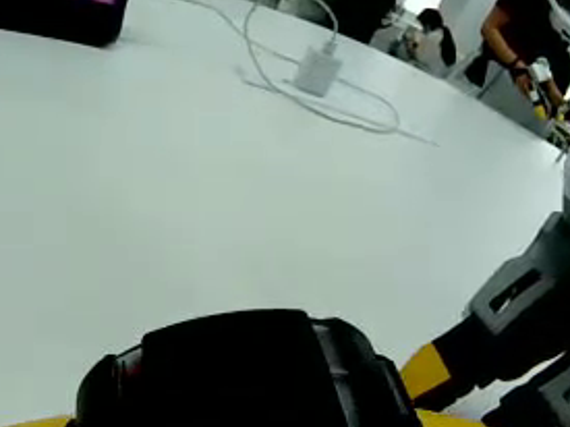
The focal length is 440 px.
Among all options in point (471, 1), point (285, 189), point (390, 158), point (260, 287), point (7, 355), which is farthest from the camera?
point (471, 1)

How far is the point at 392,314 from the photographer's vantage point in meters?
0.26

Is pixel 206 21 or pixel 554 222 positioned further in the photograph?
pixel 206 21

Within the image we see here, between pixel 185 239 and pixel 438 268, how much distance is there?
7.68 inches

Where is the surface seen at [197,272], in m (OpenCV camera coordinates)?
(-0.043, 0.030, 0.216)

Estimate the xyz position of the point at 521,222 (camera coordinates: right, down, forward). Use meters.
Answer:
(0.306, 0.011, 0.511)

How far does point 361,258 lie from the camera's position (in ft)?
0.95

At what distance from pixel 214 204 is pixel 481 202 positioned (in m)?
0.36

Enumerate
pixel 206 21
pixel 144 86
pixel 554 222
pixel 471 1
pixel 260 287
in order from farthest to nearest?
pixel 471 1 > pixel 206 21 > pixel 144 86 > pixel 260 287 > pixel 554 222

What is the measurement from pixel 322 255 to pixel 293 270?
0.03m

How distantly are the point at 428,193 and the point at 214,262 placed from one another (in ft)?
0.93

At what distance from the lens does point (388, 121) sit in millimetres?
585

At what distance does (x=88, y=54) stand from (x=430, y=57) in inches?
121.92

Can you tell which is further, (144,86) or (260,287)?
(144,86)

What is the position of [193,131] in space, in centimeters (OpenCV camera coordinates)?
(-7.0, -6.4, 33.3)

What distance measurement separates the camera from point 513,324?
16.0 centimetres

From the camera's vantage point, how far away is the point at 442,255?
340mm

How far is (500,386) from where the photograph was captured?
0.24m

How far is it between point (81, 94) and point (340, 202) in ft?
0.72

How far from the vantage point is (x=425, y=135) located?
61.9cm

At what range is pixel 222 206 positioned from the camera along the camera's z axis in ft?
0.89

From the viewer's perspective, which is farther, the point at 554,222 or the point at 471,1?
the point at 471,1

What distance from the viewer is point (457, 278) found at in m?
0.32
